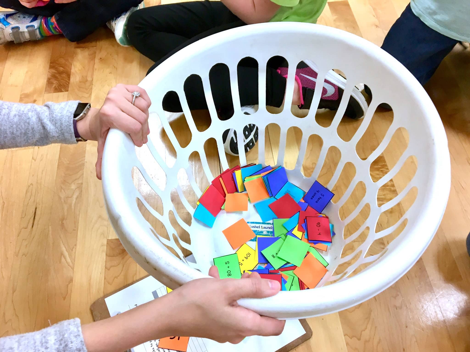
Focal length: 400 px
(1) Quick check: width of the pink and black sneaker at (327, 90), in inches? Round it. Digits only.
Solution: 3
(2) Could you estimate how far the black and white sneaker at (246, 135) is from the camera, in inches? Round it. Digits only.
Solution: 30
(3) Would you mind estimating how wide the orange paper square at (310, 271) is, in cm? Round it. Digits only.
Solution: 5
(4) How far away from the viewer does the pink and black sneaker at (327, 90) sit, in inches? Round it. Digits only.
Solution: 30
